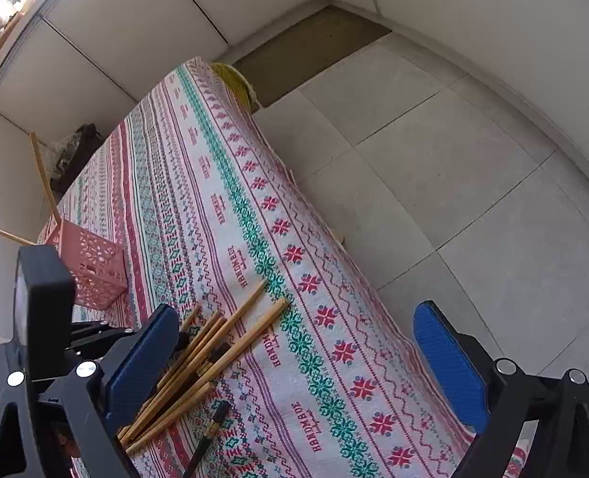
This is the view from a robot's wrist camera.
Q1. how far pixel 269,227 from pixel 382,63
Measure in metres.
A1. 0.696 metres.

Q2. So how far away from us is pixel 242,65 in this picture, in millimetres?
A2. 966 millimetres.

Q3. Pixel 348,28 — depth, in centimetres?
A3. 80.0 centimetres.

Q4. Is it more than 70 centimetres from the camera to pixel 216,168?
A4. No.

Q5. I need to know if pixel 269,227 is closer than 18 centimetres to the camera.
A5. No.

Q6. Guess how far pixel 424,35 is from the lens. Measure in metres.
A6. 0.566 metres.

